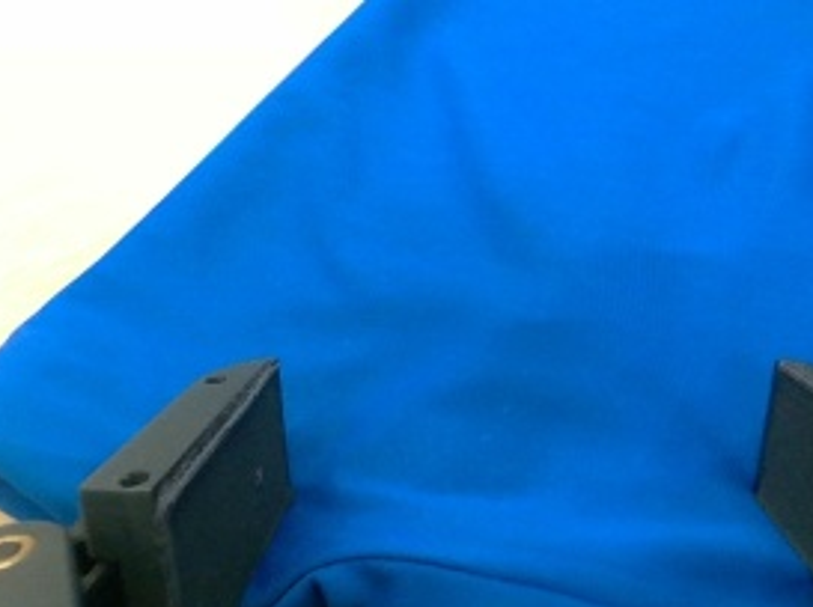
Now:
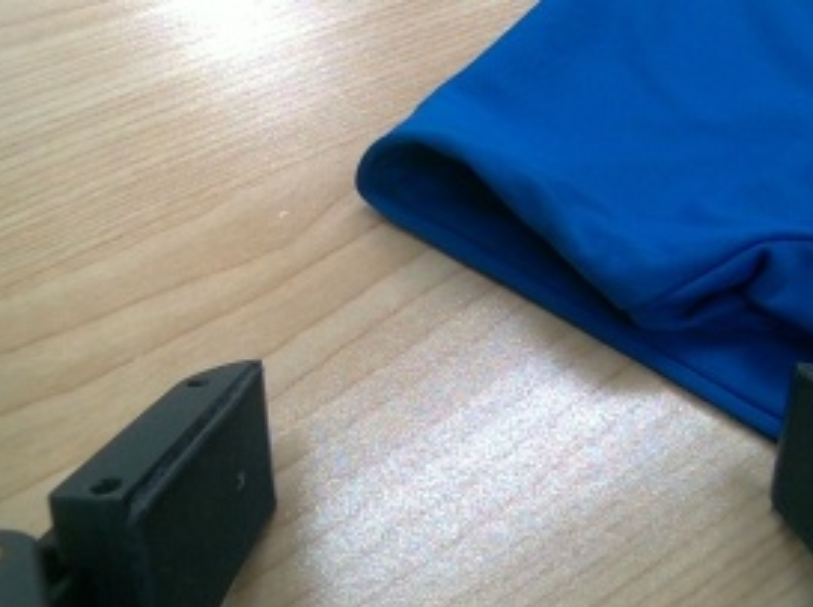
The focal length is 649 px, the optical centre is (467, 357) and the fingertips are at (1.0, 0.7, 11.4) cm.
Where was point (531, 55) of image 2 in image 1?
[176, 238]
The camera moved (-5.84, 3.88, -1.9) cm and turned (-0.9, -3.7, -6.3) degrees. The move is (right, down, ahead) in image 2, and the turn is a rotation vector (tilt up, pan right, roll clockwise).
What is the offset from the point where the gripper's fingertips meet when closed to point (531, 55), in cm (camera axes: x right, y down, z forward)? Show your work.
Same point in image 1: (176, 238)
Lens distortion: small
Corrected for the turn = (176, 238) rotated by (0.9, 3.7, 6.3) degrees = (239, 202)
Disparity in x = 239 - 531 = -292 px
Pixels from centre = 239 - 467 = -228 px
Depth = (focal length * move right - pixels from centre * move ahead) / disparity = (649 * (-5.84) - (-228) * (-1.9)) / (-292) = (-3790.16 - 433.2) / (-292) = -4223.36 / (-292) = 14.5 cm
Right of the camera = (x - centre x) * depth / focal length = (531 - 467) * 14.5 / 649 = 1.4 cm
Down from the camera = (y - centre y) * depth / focal length = (55 - 357) * 14.5 / 649 = -6.7 cm
From the fingertips = (right, down, depth) - fingertips = (1.4, -6.7, 14.5) - (1.0, 0.7, 11.4) = (0.4, -7.4, 3.1) cm
Is that point where the fingertips would close? no
